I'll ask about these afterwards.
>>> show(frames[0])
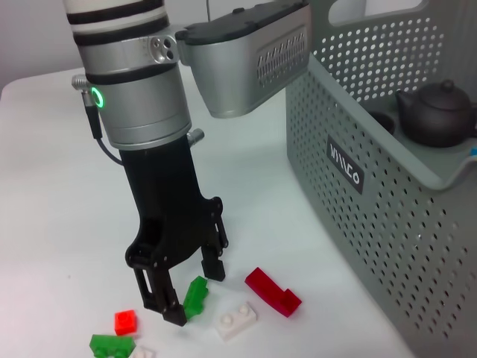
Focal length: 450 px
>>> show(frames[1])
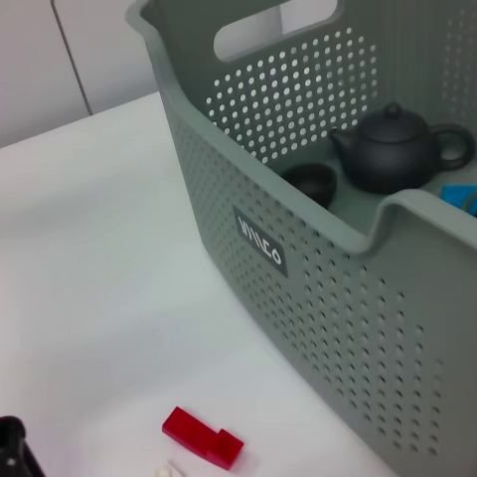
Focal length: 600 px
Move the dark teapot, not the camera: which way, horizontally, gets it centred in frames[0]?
left
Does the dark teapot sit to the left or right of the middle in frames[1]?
right
